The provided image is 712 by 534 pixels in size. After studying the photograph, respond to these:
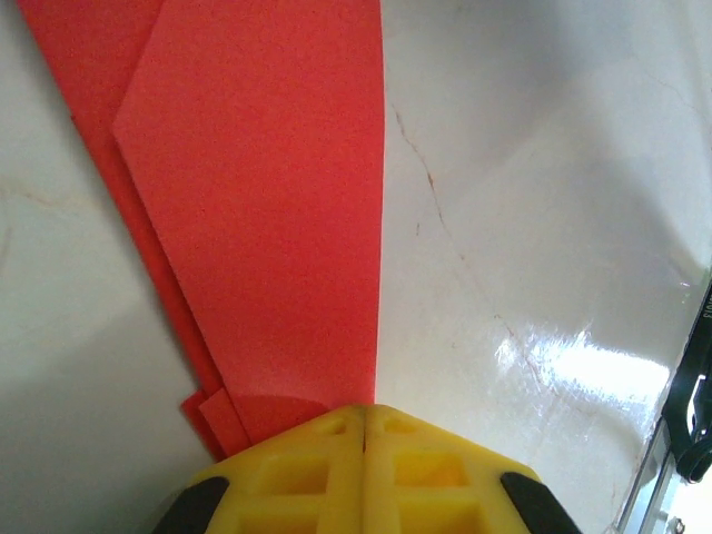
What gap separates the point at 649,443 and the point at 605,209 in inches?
5.55

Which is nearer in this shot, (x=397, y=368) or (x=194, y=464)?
(x=194, y=464)

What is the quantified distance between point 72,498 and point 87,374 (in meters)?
0.02

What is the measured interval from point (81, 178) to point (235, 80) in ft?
0.09

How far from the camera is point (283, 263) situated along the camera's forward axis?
7.9 centimetres

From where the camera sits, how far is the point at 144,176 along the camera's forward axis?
6.4cm

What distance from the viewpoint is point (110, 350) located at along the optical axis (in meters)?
0.06

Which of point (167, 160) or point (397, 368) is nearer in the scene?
point (167, 160)

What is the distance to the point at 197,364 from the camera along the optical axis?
0.07 meters

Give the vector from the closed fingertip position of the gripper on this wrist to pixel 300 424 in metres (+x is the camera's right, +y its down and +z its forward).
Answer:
(-0.012, -0.005, -0.012)

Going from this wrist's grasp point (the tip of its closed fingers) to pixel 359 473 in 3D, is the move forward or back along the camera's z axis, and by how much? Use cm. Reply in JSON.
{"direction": "back", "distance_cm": 2.9}

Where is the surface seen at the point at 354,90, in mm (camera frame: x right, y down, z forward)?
(0, -35, 87)

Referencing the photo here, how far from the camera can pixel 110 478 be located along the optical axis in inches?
2.57

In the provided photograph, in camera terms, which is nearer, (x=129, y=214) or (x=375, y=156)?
(x=129, y=214)

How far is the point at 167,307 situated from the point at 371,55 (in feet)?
0.21

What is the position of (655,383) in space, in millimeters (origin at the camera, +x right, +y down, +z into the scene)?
(160, 63, 232)

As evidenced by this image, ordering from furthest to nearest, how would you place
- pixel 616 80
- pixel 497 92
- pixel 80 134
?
1. pixel 616 80
2. pixel 497 92
3. pixel 80 134

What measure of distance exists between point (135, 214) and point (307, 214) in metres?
0.03

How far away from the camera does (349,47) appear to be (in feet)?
0.28

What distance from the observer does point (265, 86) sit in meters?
0.07

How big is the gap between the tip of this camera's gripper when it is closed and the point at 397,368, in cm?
1.7

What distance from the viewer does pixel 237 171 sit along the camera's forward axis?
0.239 feet

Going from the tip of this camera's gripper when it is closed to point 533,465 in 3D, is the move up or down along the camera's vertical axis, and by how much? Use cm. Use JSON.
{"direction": "down", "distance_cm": 3.4}

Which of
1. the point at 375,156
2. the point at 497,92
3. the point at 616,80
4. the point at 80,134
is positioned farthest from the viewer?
the point at 616,80

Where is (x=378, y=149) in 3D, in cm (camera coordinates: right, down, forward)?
(0.5, -2.5, 9.4)

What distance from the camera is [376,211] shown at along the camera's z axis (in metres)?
0.09
